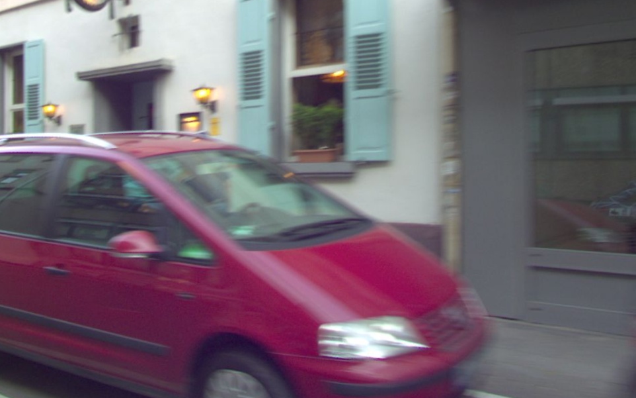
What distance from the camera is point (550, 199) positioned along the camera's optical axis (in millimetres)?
6116

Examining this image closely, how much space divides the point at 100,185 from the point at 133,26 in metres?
5.38

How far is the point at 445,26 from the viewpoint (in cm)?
647

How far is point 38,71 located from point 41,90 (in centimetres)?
31

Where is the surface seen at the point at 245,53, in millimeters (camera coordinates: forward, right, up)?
(7595, -848, 1638)

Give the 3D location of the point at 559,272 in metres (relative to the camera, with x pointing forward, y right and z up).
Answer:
(6.00, 1.96, -0.58)

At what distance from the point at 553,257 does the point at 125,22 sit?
6.19 metres

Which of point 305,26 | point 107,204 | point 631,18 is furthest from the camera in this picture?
point 305,26

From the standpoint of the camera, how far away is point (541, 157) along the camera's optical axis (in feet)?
20.3

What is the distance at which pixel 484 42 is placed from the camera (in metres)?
6.22

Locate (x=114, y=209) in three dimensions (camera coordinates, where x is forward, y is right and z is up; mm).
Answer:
(4462, -1426, -78)

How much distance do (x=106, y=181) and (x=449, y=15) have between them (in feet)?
12.1

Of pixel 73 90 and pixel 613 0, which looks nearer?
pixel 613 0

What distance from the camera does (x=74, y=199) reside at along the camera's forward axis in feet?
13.2

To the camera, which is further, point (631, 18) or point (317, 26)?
point (317, 26)

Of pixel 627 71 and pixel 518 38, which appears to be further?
pixel 627 71

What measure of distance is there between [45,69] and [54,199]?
21.9ft

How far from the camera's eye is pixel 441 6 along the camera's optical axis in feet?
21.2

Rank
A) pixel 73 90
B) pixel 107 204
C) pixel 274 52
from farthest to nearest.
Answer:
pixel 73 90
pixel 274 52
pixel 107 204

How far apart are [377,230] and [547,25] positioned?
10.0ft

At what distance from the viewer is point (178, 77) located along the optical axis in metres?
8.26

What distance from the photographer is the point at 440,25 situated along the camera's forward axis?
6.51 metres

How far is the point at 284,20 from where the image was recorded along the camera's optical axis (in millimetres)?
7571
